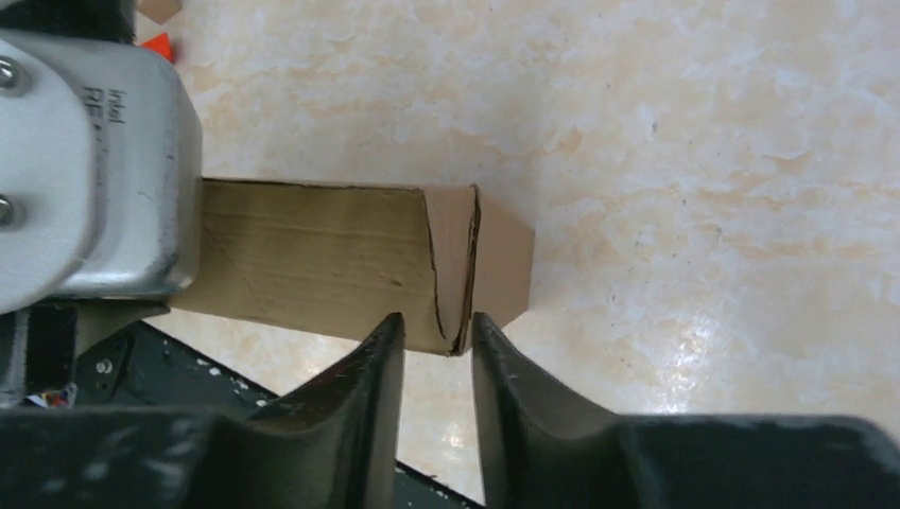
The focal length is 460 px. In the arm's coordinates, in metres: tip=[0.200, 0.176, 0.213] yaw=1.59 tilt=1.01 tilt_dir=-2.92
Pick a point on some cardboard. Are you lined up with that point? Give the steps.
Cardboard: pixel (326, 257)
Going straight down, the gripper lands at: (449, 319)
Gap right in the image ≈ -0.051 m
Gap up in the image ≈ 0.024 m
Image right, in the arm's axes = (cos(yaw), sin(yaw)) = (cos(1.59), sin(1.59)) = (-0.019, 1.000)
Image up, in the arm's axes = (-sin(yaw), cos(yaw)) = (-1.000, -0.019)
Move = gap right × image right + gap up × image up = -0.051 × (-0.019, 1.000) + 0.024 × (-1.000, -0.019) = (-0.023, -0.051) m
Goal = tip + move = (0.200, 0.176) + (-0.023, -0.051) = (0.177, 0.125) m
Distance to move = √((-0.023)² + (-0.051)²) = 0.056 m
Lined up (within 0.02 m)? 0.056 ≥ 0.02, so no
